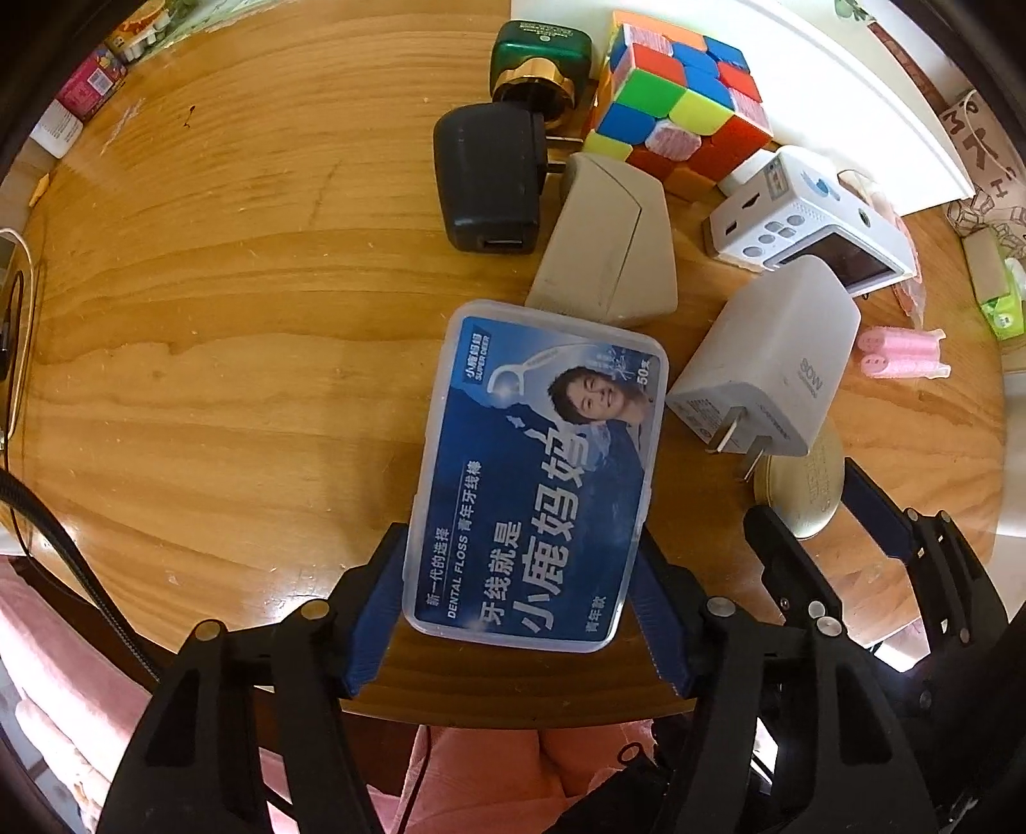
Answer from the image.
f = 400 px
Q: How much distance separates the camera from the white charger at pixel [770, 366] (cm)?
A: It's 8.1cm away.
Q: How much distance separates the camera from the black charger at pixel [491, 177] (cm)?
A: It's 10.3cm away.
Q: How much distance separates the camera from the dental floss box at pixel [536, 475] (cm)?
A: It's 9.4cm away.
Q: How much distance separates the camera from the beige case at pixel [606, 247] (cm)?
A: It's 10.5cm away.
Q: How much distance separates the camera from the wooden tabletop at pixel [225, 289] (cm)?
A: It's 11.6cm away.
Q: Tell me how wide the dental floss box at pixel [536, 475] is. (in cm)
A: Looks like 5.8cm.
